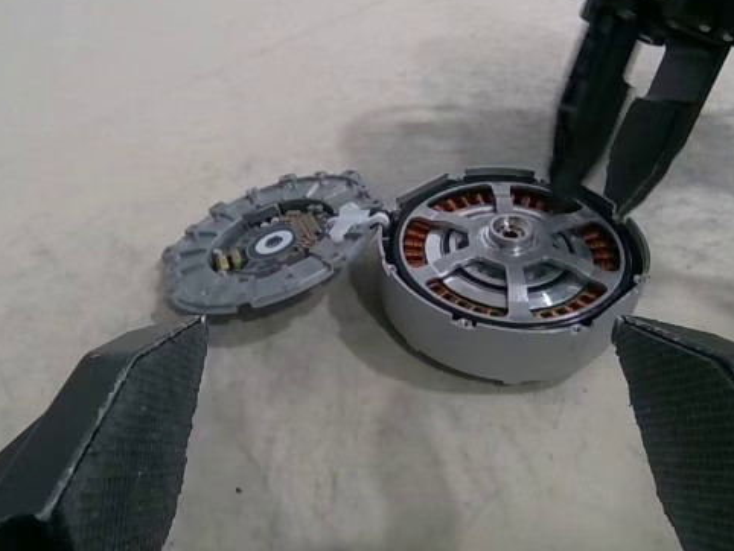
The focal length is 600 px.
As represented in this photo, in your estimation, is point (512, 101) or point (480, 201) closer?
point (480, 201)

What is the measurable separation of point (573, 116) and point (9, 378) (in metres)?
0.218

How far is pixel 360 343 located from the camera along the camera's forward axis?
21.1 centimetres

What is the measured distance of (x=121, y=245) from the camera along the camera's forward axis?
0.854 feet

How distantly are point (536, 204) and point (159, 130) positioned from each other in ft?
0.730

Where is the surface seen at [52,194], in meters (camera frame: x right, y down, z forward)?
(-0.157, -0.041, 0.296)

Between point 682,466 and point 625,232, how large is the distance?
0.457 feet

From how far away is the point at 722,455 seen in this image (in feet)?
0.237

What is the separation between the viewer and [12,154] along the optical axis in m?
0.328

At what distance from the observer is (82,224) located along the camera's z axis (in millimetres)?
275

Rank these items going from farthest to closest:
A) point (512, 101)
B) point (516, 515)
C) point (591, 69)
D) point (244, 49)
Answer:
point (244, 49) → point (512, 101) → point (591, 69) → point (516, 515)

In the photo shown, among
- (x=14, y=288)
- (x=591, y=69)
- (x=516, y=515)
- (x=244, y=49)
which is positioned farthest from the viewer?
(x=244, y=49)

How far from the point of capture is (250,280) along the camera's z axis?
21.2 cm

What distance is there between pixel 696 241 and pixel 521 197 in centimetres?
8.6

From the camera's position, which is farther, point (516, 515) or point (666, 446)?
point (516, 515)

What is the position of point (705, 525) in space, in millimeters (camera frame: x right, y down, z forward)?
(44, 32, 75)

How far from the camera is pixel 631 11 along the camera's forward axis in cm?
19.1

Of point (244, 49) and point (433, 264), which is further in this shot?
point (244, 49)

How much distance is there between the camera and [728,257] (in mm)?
243

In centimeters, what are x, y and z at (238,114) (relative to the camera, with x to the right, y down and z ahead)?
(-7.4, -9.4, 34.9)

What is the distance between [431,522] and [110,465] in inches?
4.58

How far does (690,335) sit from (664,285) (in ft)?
0.537

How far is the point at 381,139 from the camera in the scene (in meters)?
0.319
